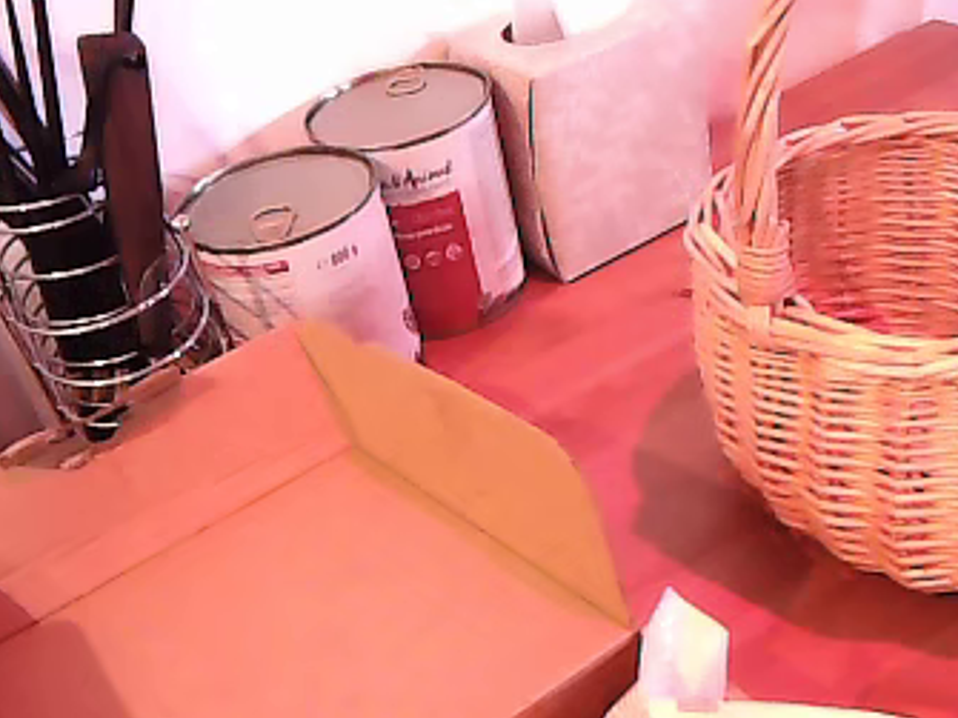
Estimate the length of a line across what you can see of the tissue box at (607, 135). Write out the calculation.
Real size ≈ 14.4 cm
Opposite edges: (545, 3), (657, 238)
Size in pixels = √((657 - 545)² + (238 - 3)²) = 260 px
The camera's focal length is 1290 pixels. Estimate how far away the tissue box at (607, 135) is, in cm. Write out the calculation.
Depth = focal length · real size / size in pixels = 1290 · 14.4 / 260 = 71.4 cm
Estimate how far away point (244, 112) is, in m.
0.69
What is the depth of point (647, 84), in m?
0.70
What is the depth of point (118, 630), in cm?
50.4
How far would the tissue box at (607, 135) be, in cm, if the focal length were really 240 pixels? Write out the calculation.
Depth = focal length · real size / size in pixels = 240 · 14.4 / 260 = 13.3 cm
